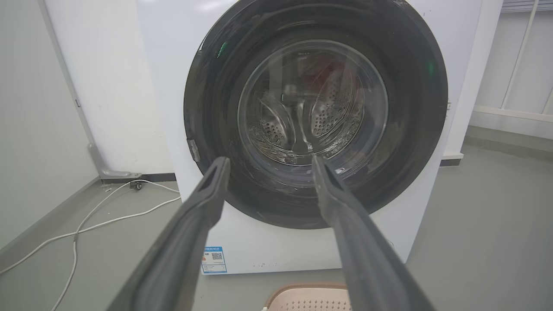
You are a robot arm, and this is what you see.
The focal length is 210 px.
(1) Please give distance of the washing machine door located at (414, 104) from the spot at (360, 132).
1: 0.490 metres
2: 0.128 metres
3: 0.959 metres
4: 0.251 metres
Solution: 2: 0.128 metres
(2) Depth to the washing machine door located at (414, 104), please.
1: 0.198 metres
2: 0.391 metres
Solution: 2: 0.391 metres
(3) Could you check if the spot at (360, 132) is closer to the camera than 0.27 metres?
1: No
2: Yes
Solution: 1: No
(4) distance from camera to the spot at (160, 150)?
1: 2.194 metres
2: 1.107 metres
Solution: 2: 1.107 metres
